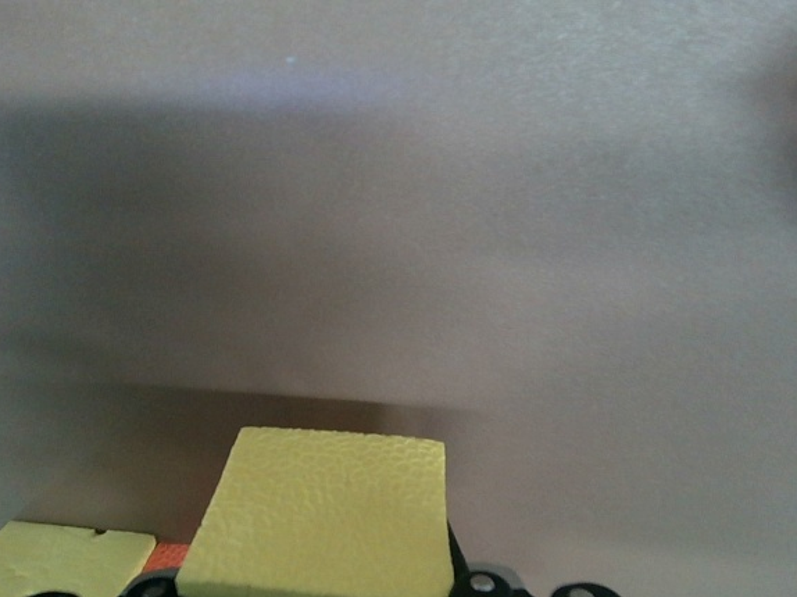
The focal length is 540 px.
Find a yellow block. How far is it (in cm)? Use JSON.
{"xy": [317, 562], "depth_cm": 11.0}
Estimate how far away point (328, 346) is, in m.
0.178
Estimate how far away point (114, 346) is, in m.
0.186
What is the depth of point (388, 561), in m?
0.112
